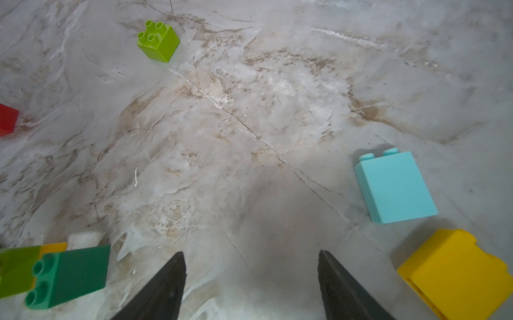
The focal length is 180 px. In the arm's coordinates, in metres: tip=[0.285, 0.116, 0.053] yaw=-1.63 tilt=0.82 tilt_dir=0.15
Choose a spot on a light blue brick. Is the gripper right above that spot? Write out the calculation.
Light blue brick: at (391, 180)
Spot straight below the gripper: (266, 251)
Error right in the image ≈ 0.085 m
Error up in the image ≈ 0.043 m
Image right, in the arm's axes = (cos(yaw), sin(yaw)) = (cos(-1.63), sin(-1.63)) = (-0.059, -0.998)
Image up, in the arm's axes = (-sin(yaw), cos(yaw)) = (0.998, -0.059)
Move = error right · image right + error up · image up = 0.085 · (-0.059, -0.998) + 0.043 · (0.998, -0.059) = (0.038, -0.087) m
Target = tip + move = (0.285, 0.116) + (0.038, -0.087) = (0.323, 0.029) m
Length of the move = √(0.038² + (-0.087)²) = 0.095 m
Lined up (within 0.02 m)? 0.095 ≥ 0.02, so no
